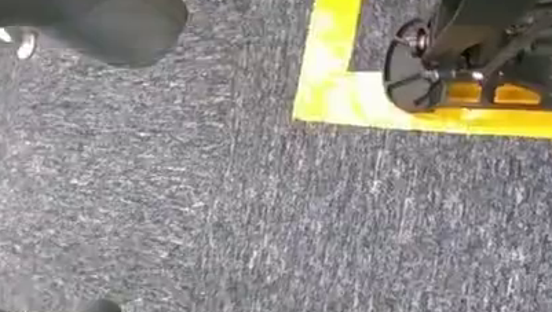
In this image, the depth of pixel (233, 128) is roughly 78.4 cm.
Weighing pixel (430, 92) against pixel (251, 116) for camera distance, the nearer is pixel (430, 92).
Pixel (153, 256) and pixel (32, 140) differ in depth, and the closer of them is pixel (153, 256).
